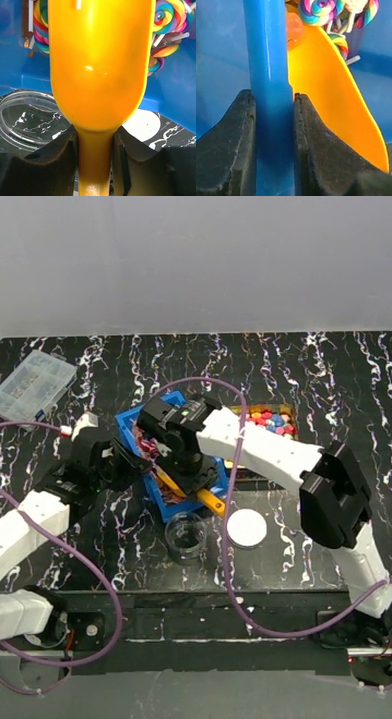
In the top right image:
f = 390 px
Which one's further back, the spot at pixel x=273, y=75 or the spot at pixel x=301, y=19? the spot at pixel x=301, y=19
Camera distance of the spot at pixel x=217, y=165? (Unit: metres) 0.082 m
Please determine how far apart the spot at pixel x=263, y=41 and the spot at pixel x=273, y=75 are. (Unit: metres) 0.012 m
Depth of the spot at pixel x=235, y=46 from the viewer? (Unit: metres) 0.142 m
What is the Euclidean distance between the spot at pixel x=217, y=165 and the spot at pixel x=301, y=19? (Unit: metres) 0.132 m
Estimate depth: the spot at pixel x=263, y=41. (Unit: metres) 0.117 m
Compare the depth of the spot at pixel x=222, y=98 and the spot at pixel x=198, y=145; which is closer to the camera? the spot at pixel x=198, y=145
